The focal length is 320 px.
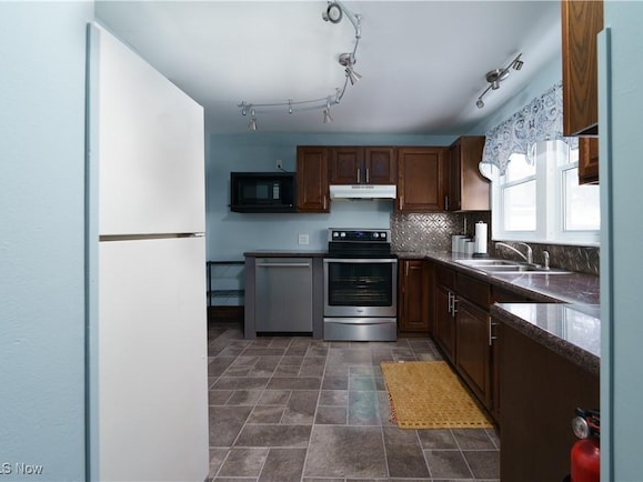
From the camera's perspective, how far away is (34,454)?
59cm

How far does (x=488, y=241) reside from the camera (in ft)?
11.0

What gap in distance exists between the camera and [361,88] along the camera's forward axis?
277 centimetres

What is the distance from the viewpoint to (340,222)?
13.6ft

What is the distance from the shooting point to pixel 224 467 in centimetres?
162

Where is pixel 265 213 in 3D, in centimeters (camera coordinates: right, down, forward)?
(-72, -36, 419)

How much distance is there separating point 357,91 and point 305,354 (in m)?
2.51

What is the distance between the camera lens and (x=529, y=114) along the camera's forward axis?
2.37 m

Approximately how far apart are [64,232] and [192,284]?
664 millimetres

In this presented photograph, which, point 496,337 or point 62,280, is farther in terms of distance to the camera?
point 496,337

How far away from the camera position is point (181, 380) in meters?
1.23

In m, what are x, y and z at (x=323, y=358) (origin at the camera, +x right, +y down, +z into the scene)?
(0.03, 1.11, 3.01)

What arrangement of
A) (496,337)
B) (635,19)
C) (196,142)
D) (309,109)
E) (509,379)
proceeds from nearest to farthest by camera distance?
(635,19) → (509,379) → (196,142) → (496,337) → (309,109)

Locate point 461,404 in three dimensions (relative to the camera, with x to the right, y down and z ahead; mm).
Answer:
(952, 1112, 2113)

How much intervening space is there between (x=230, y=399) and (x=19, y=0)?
2.31 m

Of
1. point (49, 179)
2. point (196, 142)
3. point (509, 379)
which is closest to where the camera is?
point (49, 179)

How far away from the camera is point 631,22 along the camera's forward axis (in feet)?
1.51

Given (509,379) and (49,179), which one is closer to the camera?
(49,179)

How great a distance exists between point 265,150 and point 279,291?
191 centimetres

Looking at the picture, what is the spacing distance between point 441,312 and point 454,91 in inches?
80.5

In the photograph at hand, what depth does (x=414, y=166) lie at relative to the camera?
146 inches

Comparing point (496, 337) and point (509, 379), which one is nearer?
point (509, 379)

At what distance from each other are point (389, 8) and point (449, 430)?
8.10 feet
